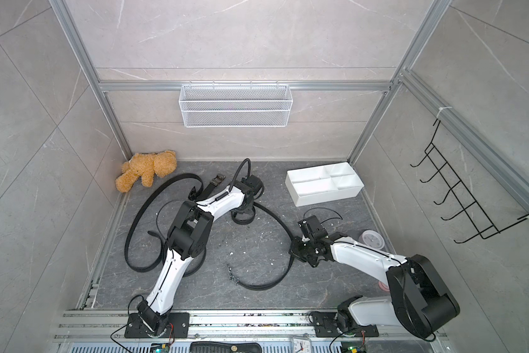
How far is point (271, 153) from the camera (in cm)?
125.1
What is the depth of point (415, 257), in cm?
47.4
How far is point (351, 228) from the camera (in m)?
0.99
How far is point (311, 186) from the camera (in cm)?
108.2
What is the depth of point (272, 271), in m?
0.87
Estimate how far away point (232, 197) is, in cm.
69.7
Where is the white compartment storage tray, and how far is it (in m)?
(310, 185), 1.080 m
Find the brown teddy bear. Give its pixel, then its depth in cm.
(161, 164), 108.1 cm
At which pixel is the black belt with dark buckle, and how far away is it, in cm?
(198, 194), 107.3 cm
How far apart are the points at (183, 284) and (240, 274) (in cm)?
20.9
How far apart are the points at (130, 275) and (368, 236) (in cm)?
94.3
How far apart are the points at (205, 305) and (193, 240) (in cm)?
35.4
